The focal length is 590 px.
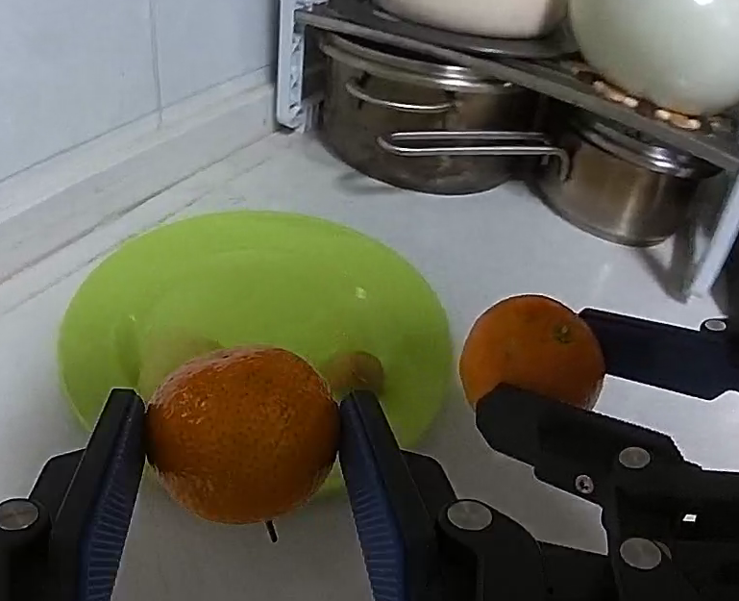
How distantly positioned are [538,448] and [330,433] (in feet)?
0.168

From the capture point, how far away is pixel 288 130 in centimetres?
55.4

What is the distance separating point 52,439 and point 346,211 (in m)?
0.280

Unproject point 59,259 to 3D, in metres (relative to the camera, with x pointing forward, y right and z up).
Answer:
(0.371, -0.215, 0.027)

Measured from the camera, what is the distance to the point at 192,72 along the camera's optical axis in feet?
1.436

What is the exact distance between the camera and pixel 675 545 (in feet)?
0.291

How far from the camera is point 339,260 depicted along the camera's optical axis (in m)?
0.390

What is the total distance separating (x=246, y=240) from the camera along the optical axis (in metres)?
0.391

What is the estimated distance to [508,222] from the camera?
18.85 inches

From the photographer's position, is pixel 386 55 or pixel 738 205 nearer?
pixel 738 205

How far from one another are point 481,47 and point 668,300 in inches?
9.47

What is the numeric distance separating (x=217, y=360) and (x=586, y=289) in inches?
14.37

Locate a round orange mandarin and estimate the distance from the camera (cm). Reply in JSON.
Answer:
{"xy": [239, 438], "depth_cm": 10.4}

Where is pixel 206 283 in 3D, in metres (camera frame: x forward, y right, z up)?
(0.366, -0.104, 0.011)

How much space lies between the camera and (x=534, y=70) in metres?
0.400

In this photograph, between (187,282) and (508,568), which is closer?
(508,568)

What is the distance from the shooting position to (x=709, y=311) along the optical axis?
42.6 centimetres

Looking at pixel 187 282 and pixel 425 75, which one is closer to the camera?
pixel 187 282
